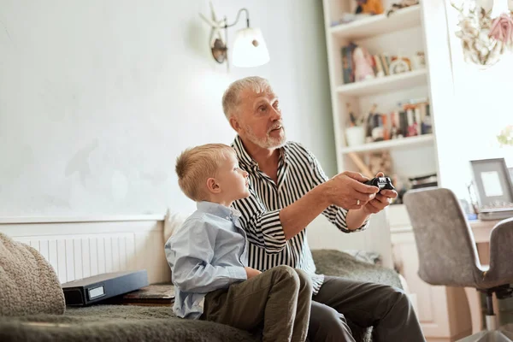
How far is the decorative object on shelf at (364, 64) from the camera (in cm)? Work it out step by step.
Opposite edges: (358, 46), (365, 80)
Actual size ≈ 24.6 cm
Size in the image = √((365 − 358)² + (80 − 46)²) = 35 px
Focal length ≈ 540 px
Depth = focal length × actual size / size in the image = 540 × 24.6 / 35 = 379.5 cm
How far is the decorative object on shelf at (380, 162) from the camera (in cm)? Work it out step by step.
Opposite edges: (386, 149), (386, 175)
Actual size ≈ 18.2 cm
Size in the image = 175 − 149 = 26 px
Depth = focal length × actual size / size in the image = 540 × 18.2 / 26 = 378.0 cm
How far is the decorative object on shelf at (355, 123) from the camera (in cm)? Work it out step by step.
Opposite edges: (349, 103), (349, 146)
Actual size ≈ 30.7 cm
Size in the image = 146 − 103 = 43 px
Depth = focal length × actual size / size in the image = 540 × 30.7 / 43 = 385.5 cm
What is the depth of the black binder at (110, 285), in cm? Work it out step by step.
Opposite edges: (64, 297), (147, 276)
Actual size ≈ 28.5 cm
Size in the image = √((147 − 64)² + (297 − 276)²) = 86 px
Depth = focal length × actual size / size in the image = 540 × 28.5 / 86 = 179.0 cm
